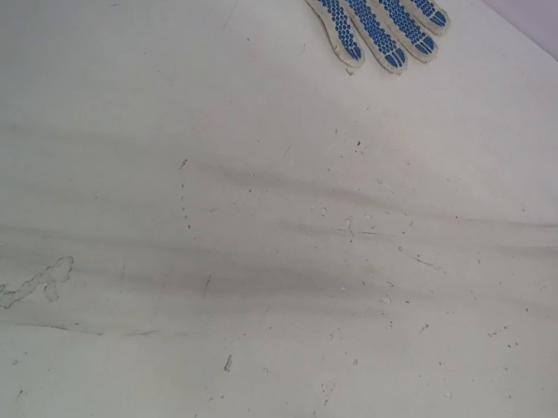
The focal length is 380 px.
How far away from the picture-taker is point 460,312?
27.2 cm

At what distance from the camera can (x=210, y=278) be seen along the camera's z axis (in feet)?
0.748

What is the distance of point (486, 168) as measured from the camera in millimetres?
327

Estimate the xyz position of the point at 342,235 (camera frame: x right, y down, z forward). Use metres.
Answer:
(0.043, 0.018, 0.265)

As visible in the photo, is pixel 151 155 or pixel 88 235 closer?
pixel 88 235

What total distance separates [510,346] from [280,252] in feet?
0.597

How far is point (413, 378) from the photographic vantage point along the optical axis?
24.4 cm

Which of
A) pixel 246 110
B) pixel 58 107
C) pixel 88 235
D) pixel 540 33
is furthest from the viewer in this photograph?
pixel 540 33

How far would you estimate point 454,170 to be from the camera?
1.035ft

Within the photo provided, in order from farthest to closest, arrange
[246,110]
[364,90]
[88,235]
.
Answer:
1. [364,90]
2. [246,110]
3. [88,235]

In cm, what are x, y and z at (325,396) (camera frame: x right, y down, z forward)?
(2.8, 10.6, 22.4)

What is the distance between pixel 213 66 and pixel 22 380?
21.4 centimetres

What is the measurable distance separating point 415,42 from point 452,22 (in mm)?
62

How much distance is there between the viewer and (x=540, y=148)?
0.355m

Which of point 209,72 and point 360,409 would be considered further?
point 209,72

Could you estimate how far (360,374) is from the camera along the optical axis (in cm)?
23.5

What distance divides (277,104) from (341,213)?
87 millimetres

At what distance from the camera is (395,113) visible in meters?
0.316

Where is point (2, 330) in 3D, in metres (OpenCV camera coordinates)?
(-0.139, 0.058, 0.188)

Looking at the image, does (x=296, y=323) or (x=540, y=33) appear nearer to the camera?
(x=296, y=323)

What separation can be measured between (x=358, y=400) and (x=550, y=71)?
0.363 metres

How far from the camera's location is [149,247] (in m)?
0.224

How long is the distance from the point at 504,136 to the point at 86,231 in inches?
13.37
